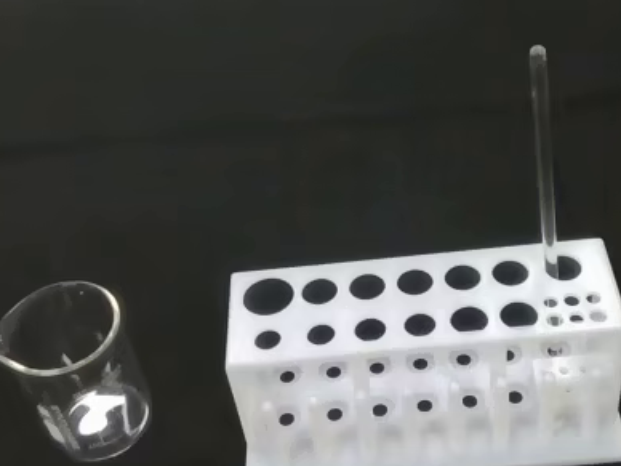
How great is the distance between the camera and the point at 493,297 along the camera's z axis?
1.844ft

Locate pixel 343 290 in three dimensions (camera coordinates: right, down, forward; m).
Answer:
(0.019, 0.034, 0.581)

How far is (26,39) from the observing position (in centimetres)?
96.3

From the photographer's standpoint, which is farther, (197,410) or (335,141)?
(335,141)

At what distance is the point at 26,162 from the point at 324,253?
27.9 cm

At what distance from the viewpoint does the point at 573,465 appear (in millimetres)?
577

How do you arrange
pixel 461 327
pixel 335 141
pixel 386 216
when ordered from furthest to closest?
pixel 335 141 → pixel 386 216 → pixel 461 327

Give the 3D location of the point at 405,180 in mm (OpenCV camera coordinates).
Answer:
(75, -42, 767)

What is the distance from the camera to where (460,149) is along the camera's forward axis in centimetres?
78.3

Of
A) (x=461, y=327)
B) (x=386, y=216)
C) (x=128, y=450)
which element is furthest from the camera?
(x=386, y=216)

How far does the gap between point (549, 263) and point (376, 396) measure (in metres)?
0.129

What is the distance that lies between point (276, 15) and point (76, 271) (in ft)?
1.131

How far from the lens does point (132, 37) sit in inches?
37.32

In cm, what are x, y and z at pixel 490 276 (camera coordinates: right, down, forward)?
(10.6, 2.6, 57.3)

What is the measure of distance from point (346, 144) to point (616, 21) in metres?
0.288

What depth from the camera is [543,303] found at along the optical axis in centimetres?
55.5

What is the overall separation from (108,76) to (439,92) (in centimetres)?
30.4

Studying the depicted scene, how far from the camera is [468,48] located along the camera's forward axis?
0.876 m

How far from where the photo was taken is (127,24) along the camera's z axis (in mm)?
964

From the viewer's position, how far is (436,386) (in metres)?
0.580

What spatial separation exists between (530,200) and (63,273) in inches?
13.89

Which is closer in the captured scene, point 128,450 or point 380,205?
point 128,450

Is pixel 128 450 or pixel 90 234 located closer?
pixel 128 450
